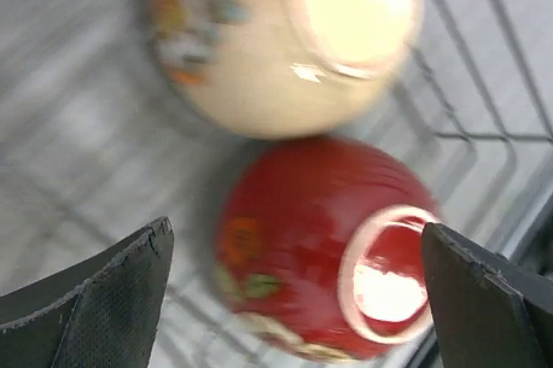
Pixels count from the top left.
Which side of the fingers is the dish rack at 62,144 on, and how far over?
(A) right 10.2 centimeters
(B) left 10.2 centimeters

B

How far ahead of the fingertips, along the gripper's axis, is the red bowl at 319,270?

0.9 centimeters.

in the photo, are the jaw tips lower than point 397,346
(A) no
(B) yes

A

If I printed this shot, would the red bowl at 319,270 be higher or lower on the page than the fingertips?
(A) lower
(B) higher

A

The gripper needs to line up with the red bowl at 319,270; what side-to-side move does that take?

Right 0.7 centimeters.

